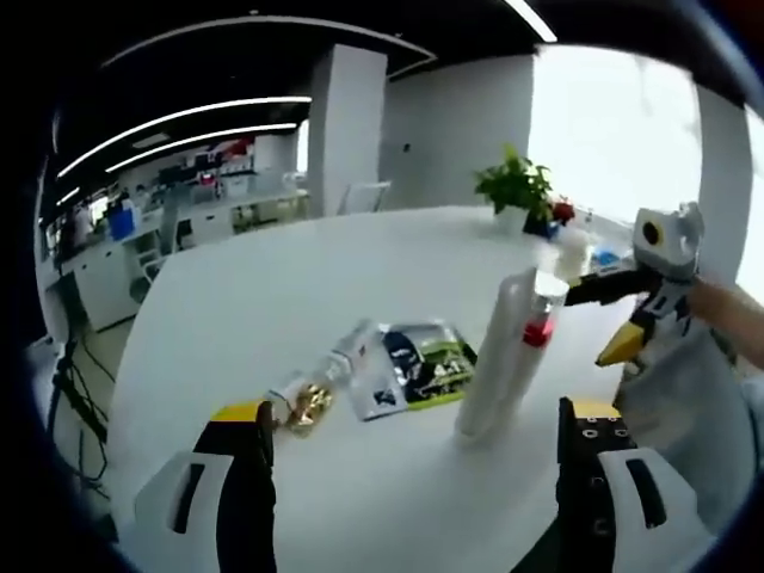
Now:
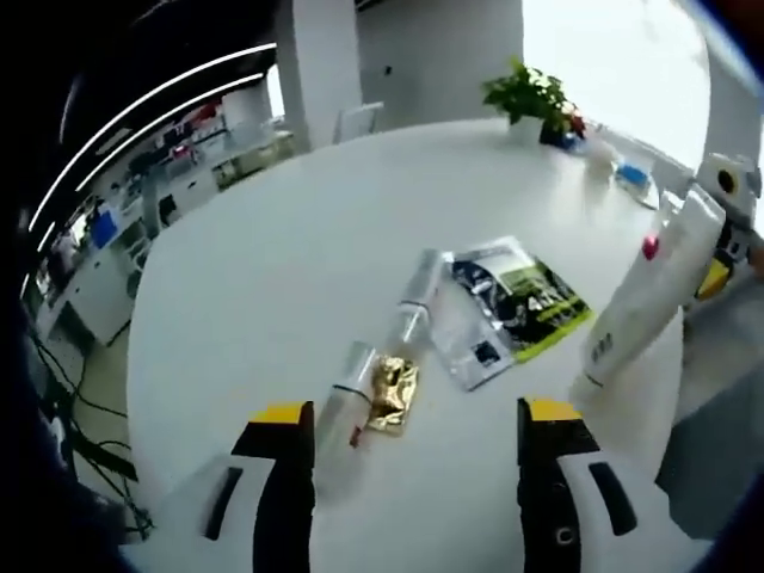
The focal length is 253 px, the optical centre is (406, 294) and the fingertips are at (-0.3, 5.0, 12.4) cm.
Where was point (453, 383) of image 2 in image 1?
[353, 413]
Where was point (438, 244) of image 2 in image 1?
[383, 315]
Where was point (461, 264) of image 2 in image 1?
[392, 334]
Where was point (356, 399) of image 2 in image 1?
[283, 405]
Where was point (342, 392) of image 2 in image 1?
[275, 397]
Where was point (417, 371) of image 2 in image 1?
[331, 399]
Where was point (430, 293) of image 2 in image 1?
[356, 349]
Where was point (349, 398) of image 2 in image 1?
[279, 402]
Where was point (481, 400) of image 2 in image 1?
[370, 428]
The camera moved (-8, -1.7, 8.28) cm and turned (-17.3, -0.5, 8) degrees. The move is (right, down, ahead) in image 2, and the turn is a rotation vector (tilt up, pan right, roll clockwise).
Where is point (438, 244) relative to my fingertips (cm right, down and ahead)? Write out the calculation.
Same point in image 1: (383, 315)
Lens distortion: small
With the camera's turn undone = (383, 315) rotated by (17.3, 0.5, -8) degrees = (383, 241)
Shift in x = 383 - 438 = -55 px
Pixels from centre = 383 - 406 = -23 px
Depth = (focal length × move right - pixels from centre × move ahead) / shift = (253 × (-8) - (-23) × 8.28) / (-55) = (-2024 - (-190.44)) / (-55) = -1833.56 / (-55) = 33.3 cm
Right of the camera = (x - centre x) × depth / focal length = (438 - 406) × 33.3 / 253 = 4.2 cm
Down from the camera = (y - centre y) × depth / focal length = (244 - 294) × 33.3 / 253 = -6.6 cm
From the fingertips = (right, down, depth) - fingertips = (4.2, -6.6, 33.3) - (-0.3, 5.0, 12.4) = (4.5, -11.6, 20.9) cm
Between the fingers? no
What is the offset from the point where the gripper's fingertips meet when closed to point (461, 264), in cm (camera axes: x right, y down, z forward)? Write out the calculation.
Same point in image 1: (392, 334)
Lens distortion: small
With the camera's turn undone = (392, 334) rotated by (17.3, 0.5, -8) degrees = (395, 259)
Shift in x = 395 - 461 = -66 px
Pixels from centre = 395 - 406 = -11 px
Depth = (focal length × move right - pixels from centre × move ahead) / shift = (253 × (-8) - (-11) × 8.28) / (-66) = (-2024 - (-91.08)) / (-66) = -1932.92 / (-66) = 29.3 cm
Right of the camera = (x - centre x) × depth / focal length = (461 - 406) × 29.3 / 253 = 6.4 cm
Down from the camera = (y - centre y) × depth / focal length = (264 - 294) × 29.3 / 253 = -3.5 cm
From the fingertips = (right, down, depth) - fingertips = (6.4, -3.5, 29.3) - (-0.3, 5.0, 12.4) = (6.7, -8.5, 16.9) cm
Between the fingers? no
